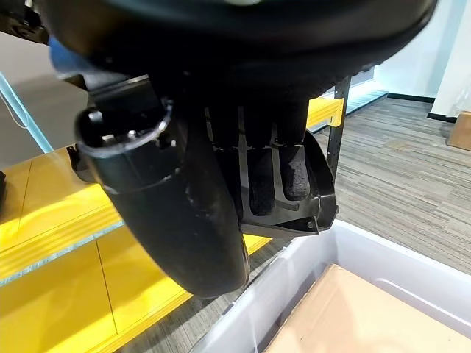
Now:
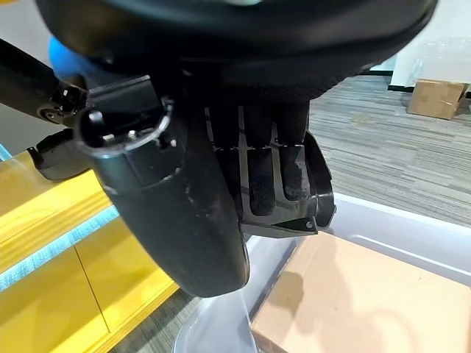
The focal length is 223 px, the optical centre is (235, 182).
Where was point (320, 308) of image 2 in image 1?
out of view
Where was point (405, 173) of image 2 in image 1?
[439, 210]
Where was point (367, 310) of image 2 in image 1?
out of view
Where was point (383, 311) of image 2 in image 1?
out of view
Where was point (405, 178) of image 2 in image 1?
[439, 215]
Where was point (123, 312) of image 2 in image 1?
[132, 315]
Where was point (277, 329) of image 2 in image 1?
out of view
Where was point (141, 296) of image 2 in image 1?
[151, 303]
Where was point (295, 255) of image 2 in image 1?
[313, 289]
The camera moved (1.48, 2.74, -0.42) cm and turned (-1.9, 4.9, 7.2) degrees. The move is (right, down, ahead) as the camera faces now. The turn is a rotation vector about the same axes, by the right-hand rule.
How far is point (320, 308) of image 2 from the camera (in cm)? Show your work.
In image 1: out of view, so can't triangulate
Estimated depth ≈ 40.0 cm
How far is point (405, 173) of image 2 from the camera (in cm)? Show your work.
In image 1: (439, 210)
Lens distortion: small
Without the rotation = (439, 210) rotated by (1.9, -4.9, -7.2) degrees = (407, 178)
Disparity in y = 178 − 173 = 5 px, too small to triangulate
Estimated depth ≈ 124.1 cm
